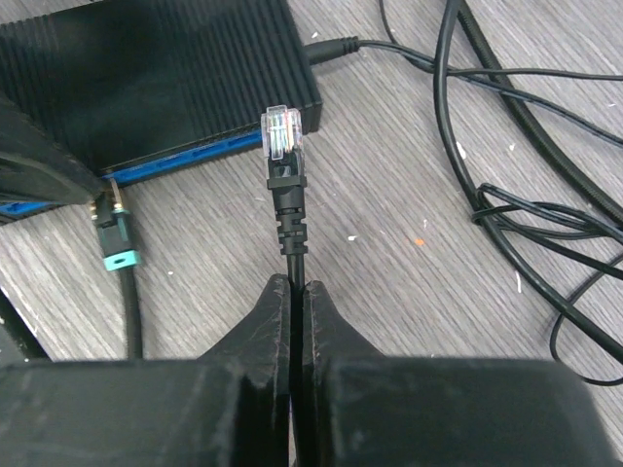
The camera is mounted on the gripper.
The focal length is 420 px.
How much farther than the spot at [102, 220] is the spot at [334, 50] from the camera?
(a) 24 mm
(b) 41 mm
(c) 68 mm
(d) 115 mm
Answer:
a
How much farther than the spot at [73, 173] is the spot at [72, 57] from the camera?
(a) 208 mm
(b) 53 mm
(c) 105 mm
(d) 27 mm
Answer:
d
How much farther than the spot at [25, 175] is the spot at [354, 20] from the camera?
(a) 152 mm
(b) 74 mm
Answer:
b
